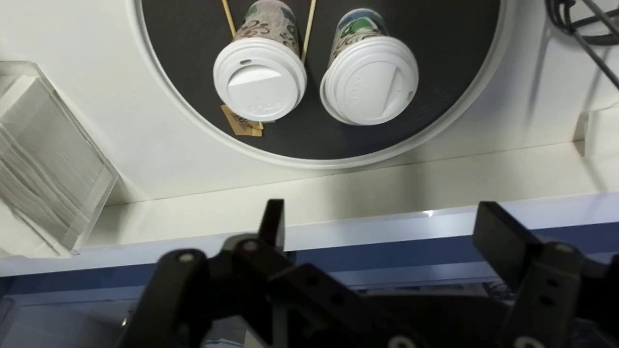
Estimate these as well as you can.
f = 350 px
**In standard image pixel coordinates, would the check x(the lid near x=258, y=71) < x(the twin cup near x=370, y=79) pass?**
yes

**Approaching the lid to sweep it apart from the twin cup: come at it from the left or right, in camera terms?**
right

